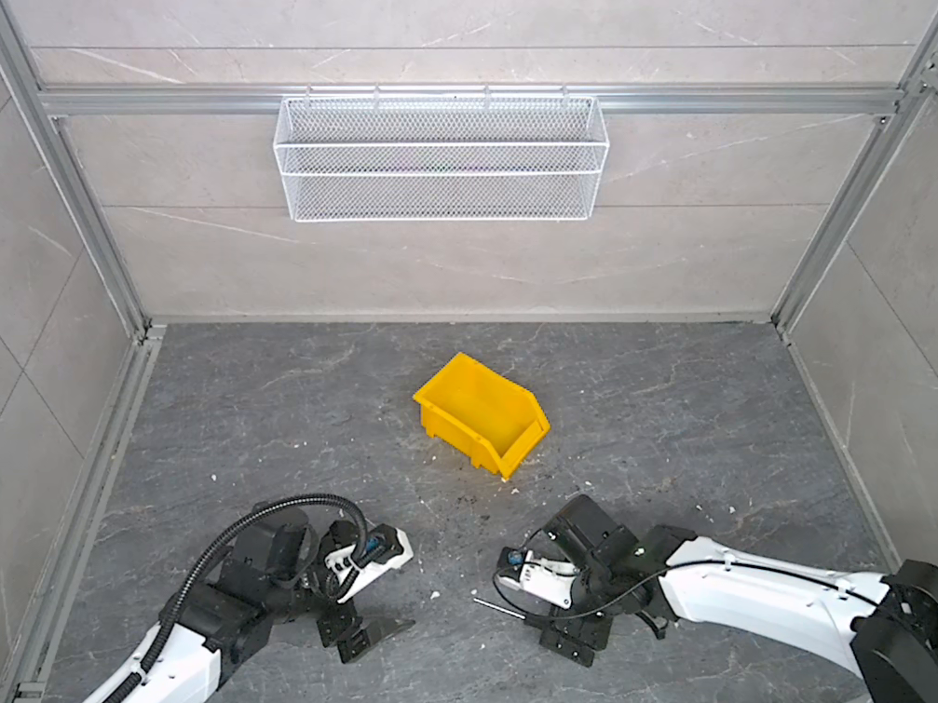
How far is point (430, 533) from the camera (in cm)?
97.1
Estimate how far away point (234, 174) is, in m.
1.040
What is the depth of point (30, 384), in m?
0.953
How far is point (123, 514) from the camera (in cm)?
98.9
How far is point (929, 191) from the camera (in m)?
0.937
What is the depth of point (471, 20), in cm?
87.0
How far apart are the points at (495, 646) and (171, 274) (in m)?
0.823
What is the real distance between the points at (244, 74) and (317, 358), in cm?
46.2
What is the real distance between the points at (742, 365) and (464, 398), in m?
0.498
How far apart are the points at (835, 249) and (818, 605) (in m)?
0.824
